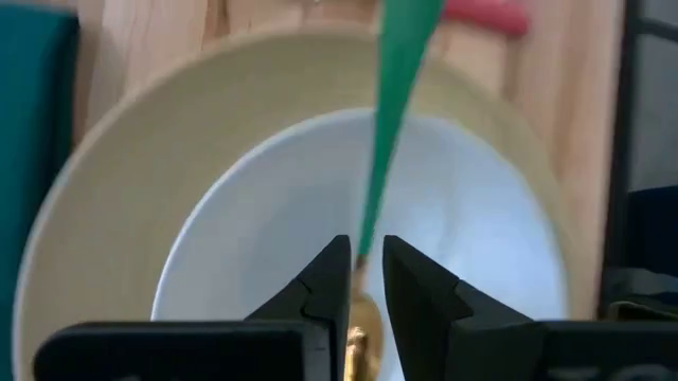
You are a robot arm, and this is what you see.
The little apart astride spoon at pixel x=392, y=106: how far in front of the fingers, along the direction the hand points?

0.3 inches

